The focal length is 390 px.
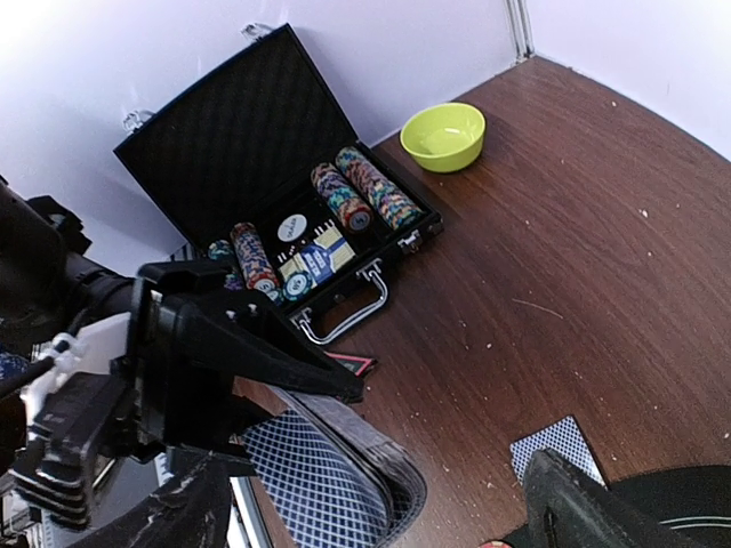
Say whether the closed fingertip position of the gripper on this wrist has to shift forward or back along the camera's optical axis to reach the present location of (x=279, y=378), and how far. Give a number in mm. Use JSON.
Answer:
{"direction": "forward", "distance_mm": 55}

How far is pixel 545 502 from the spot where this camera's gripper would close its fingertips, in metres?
0.044

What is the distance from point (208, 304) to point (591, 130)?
516mm

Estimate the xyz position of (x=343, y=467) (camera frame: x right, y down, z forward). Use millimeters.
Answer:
(-10, 69, 125)

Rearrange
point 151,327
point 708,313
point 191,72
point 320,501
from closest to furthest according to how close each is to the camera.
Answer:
point 320,501 < point 151,327 < point 708,313 < point 191,72

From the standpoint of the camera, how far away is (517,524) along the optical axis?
257mm

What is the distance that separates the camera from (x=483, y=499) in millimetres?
280

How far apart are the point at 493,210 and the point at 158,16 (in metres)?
0.502

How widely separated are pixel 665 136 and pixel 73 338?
2.026 feet

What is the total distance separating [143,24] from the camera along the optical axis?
0.378 meters

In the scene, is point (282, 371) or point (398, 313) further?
point (398, 313)

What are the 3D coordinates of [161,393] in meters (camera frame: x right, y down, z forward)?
(-0.089, 0.052, 0.143)

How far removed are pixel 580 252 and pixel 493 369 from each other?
15.5cm

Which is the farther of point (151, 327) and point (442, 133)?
point (442, 133)

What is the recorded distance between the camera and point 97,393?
0.098 meters

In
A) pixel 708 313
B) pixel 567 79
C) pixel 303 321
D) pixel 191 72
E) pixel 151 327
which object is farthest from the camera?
pixel 567 79

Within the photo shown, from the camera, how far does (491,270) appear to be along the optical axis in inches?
15.68

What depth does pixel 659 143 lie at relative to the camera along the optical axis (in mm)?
395

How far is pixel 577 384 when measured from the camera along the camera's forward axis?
0.302 meters

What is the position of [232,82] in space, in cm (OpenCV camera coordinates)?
(-18.7, -25.4, 45.9)

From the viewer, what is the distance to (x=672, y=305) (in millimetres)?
297

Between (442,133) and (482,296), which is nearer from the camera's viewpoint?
(482,296)

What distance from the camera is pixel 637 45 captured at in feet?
1.270

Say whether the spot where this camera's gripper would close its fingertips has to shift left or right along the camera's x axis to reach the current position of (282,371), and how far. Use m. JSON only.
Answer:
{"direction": "left", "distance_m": 0.036}

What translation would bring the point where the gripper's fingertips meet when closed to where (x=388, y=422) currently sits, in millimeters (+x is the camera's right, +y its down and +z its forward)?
(16, 90, 259)

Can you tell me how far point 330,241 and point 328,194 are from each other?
0.072 meters

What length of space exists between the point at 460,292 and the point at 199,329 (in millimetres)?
304
